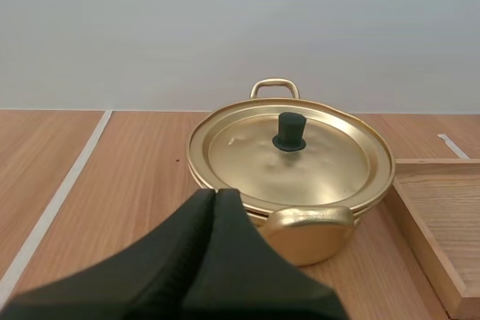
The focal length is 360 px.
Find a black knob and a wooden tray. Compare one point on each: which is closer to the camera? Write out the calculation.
Black knob: at (288, 140), depth ≈ 29.0 cm
Wooden tray: at (465, 215), depth ≈ 32.9 cm
Compare the depths: 29.0 < 32.9
Answer: black knob
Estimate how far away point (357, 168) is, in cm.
28.2
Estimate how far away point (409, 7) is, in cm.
45.2
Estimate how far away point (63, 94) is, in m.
0.48
